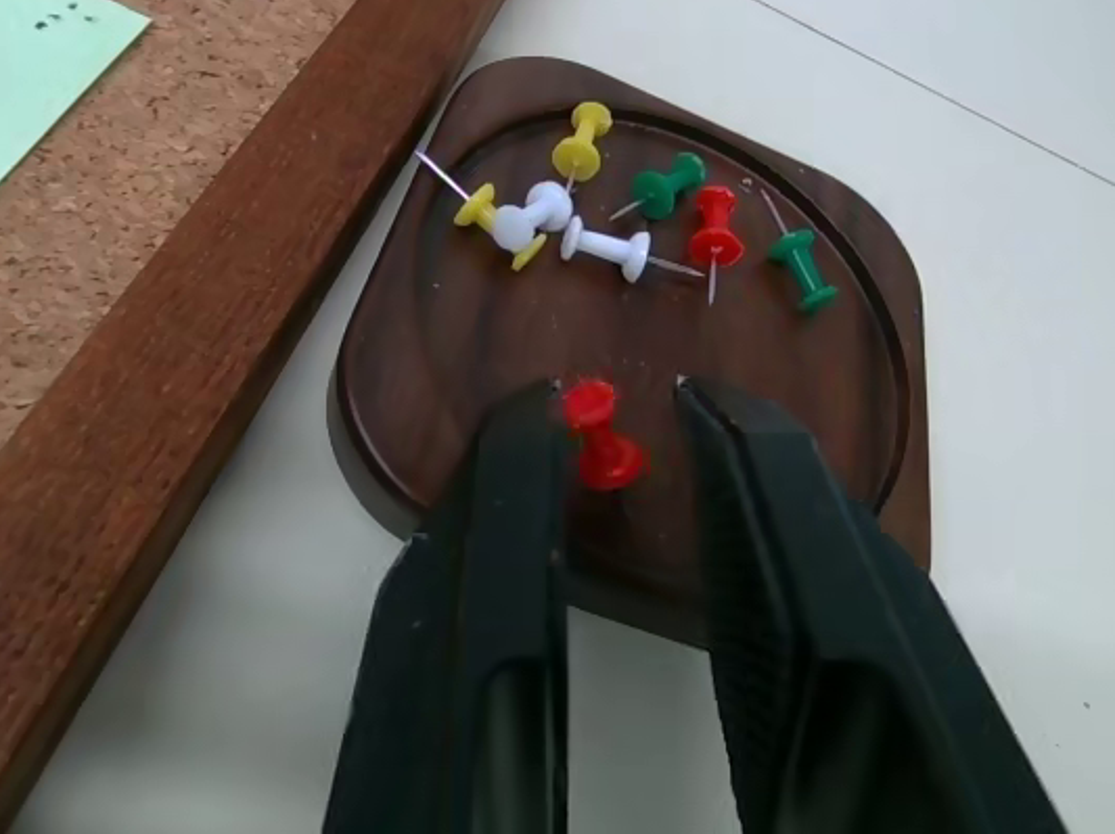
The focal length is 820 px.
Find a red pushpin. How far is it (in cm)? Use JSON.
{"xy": [601, 429], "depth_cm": 10.9}
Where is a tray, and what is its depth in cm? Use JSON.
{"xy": [839, 394], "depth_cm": 13.4}
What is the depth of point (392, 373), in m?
0.105
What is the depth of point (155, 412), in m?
0.089
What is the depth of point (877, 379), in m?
0.137
